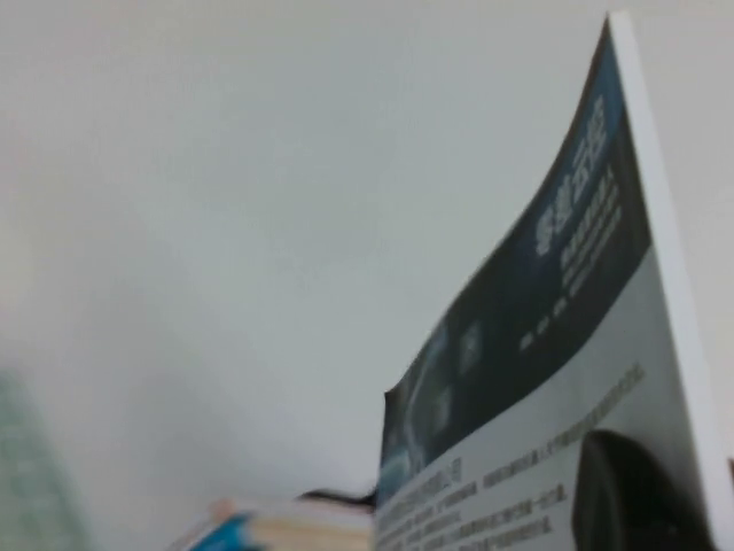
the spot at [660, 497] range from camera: 9.0 cm
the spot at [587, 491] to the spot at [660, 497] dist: 2.0 cm
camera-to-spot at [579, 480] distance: 11.6 cm
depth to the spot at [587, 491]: 11.0 cm
